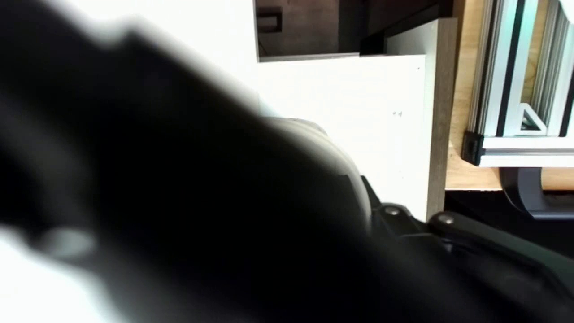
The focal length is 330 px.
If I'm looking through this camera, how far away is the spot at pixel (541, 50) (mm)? Maybe 393 mm.
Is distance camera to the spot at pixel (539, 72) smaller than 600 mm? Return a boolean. True
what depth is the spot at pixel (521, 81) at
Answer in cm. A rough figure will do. Maybe 38 cm.
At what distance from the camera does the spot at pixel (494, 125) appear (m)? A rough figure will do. I'd estimate 0.39 m.
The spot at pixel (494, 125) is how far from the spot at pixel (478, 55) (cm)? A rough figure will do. That's roughly 9 cm.
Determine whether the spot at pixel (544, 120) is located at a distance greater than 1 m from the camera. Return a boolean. False
